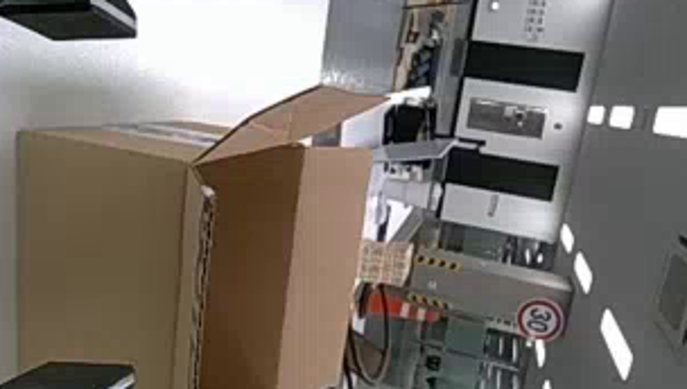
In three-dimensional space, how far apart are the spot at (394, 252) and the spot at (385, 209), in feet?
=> 1.1 feet
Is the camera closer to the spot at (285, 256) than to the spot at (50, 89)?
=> no
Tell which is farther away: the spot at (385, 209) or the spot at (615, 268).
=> the spot at (615, 268)
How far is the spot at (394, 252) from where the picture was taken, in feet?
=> 4.6 feet
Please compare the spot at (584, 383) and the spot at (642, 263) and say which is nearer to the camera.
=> the spot at (642, 263)
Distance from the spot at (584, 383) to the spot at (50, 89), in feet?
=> 23.1 feet
